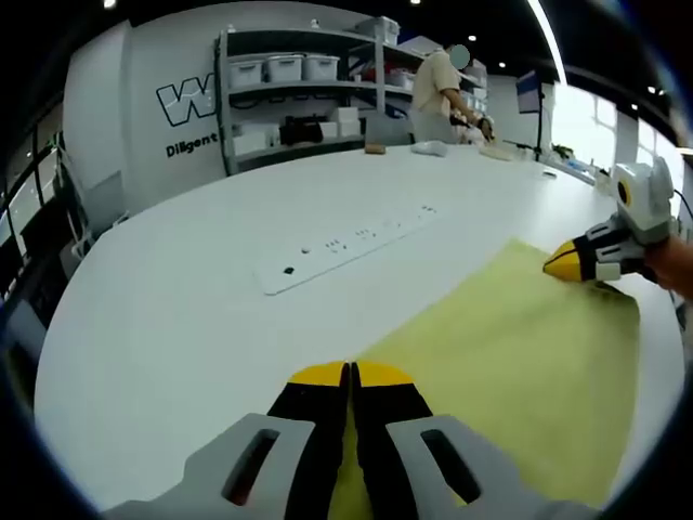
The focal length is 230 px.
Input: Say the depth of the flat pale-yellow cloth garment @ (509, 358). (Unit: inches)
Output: Roughly 4.6 inches.
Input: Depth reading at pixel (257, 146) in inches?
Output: I'd estimate 59.6 inches.
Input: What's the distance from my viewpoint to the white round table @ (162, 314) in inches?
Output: I'd say 6.5 inches.
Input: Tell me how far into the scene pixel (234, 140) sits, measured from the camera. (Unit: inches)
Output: 53.8 inches, roughly.
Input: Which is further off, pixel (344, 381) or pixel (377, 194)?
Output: I'd go with pixel (377, 194).
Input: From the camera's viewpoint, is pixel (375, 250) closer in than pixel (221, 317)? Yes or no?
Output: No
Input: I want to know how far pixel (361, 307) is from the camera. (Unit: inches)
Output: Its depth is about 7.0 inches.
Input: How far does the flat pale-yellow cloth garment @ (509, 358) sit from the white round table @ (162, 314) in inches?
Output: It's about 11.7 inches.
